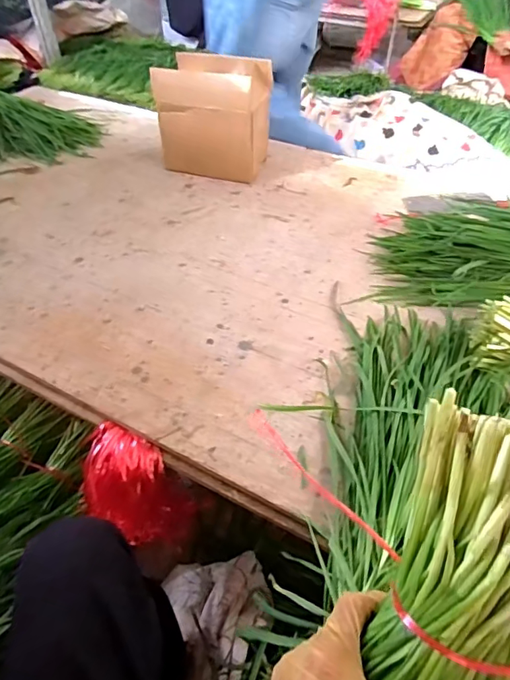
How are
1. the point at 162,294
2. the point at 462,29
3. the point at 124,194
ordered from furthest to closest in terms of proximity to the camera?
1. the point at 462,29
2. the point at 124,194
3. the point at 162,294

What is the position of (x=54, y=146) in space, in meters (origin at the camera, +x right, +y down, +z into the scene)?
(-0.507, -0.488, 1.227)

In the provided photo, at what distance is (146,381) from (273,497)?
24.9 centimetres

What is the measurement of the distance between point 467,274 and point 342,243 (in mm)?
239

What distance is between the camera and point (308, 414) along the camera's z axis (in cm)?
64.8

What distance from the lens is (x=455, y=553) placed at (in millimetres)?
268

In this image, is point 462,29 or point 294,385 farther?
point 462,29

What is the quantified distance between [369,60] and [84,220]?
1.72 metres

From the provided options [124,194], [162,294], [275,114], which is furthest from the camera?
[275,114]

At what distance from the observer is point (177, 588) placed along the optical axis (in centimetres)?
79.8

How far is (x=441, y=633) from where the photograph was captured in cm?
26.3

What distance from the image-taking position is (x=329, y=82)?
1.89 metres

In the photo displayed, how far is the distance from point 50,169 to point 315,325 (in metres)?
0.81

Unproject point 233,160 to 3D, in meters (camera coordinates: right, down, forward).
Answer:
(-0.047, -0.396, 1.068)

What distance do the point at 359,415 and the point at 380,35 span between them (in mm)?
1995

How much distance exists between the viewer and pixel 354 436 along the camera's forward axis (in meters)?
0.61

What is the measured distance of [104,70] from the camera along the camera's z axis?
2.18m

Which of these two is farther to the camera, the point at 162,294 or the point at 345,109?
the point at 345,109

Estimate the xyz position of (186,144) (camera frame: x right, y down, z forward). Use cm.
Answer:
(-15.5, -44.3, 109.9)

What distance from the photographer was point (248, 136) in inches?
40.34

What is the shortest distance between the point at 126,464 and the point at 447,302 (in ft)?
1.78

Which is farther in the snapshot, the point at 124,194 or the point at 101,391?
the point at 124,194

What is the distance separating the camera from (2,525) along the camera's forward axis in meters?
0.70
